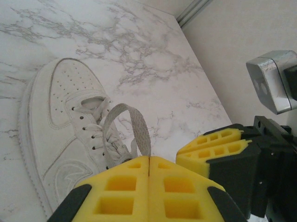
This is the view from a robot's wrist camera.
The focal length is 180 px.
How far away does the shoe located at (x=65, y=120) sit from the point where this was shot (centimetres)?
approx. 18.6 cm
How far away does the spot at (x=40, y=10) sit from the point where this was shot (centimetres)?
approx. 29.5 cm
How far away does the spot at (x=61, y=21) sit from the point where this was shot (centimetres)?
approx. 31.4 cm
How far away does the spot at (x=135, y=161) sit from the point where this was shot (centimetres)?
approx. 8.5 cm
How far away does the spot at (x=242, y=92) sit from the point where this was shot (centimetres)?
approx. 60.1 cm
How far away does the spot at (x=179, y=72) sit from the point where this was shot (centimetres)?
approx. 50.5 cm
